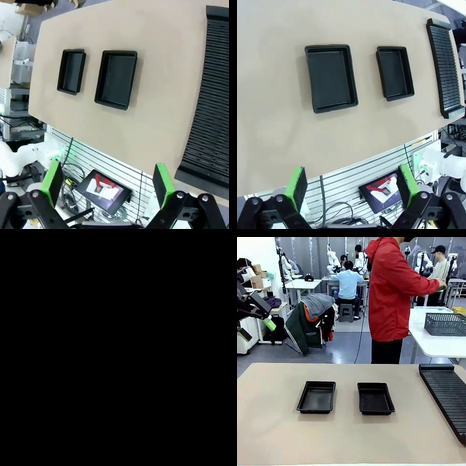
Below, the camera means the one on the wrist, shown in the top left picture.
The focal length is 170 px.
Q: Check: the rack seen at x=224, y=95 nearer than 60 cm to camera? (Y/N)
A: Y.
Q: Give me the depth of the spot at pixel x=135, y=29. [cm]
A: 53.0 cm.
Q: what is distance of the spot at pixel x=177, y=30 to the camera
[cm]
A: Maybe 44.8 cm.
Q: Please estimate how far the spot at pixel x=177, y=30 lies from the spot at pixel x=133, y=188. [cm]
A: Straight line: 64.9 cm.
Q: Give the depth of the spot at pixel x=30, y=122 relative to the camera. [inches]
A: It's about 92.6 in away.
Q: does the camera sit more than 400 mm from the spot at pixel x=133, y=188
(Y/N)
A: Y.
